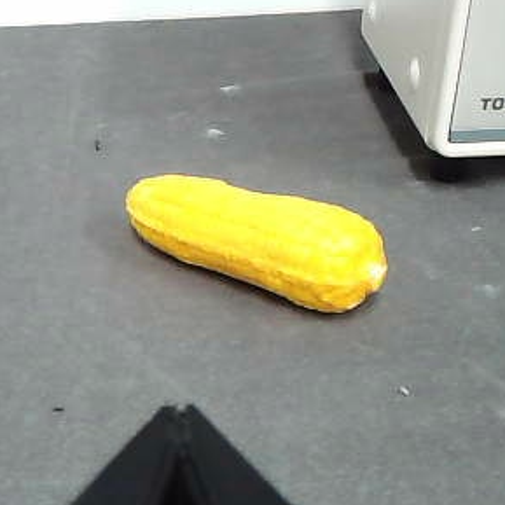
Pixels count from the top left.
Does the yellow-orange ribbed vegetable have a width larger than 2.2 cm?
Yes

